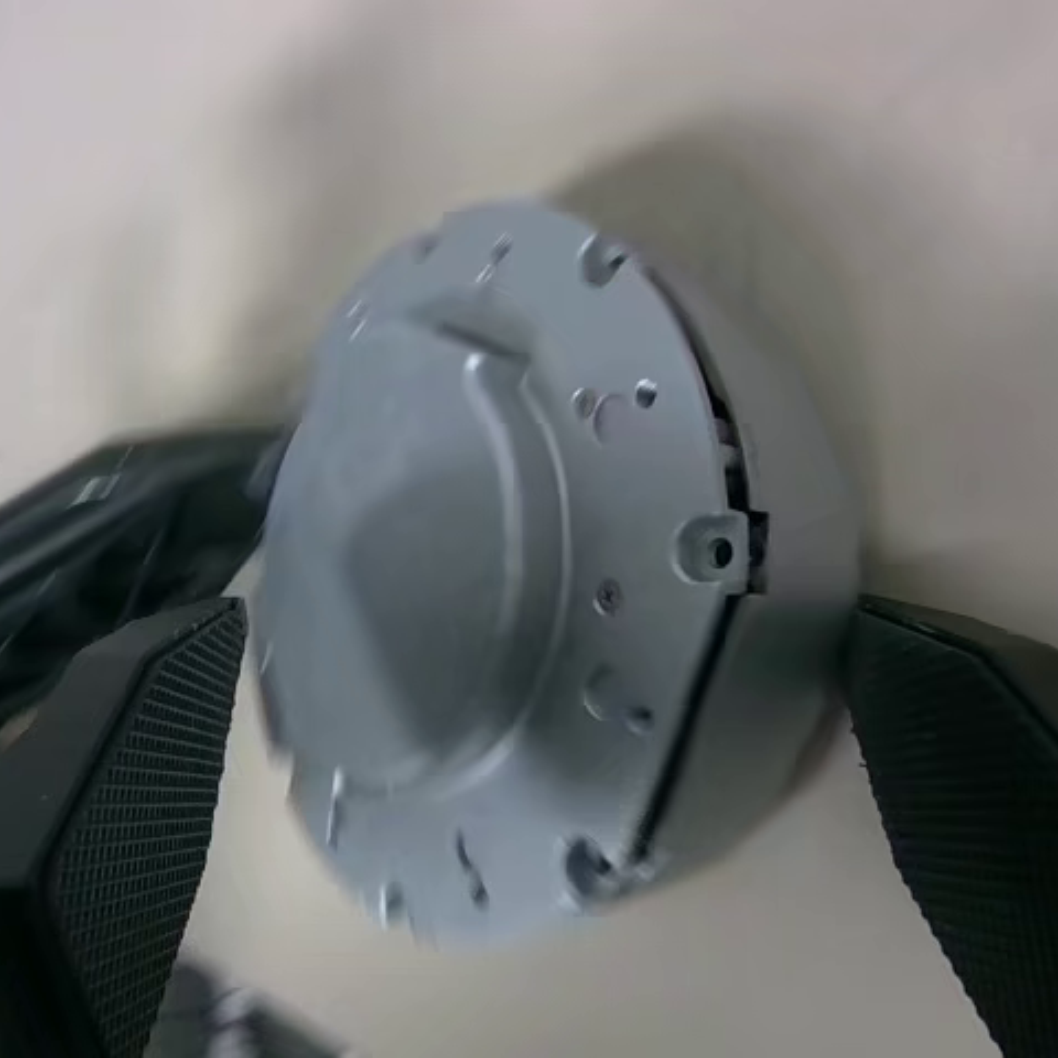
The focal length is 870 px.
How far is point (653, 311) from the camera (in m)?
0.084
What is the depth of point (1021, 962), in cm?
6.7
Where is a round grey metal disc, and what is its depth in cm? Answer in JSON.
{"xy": [510, 541], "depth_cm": 9.0}
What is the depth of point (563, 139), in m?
0.140
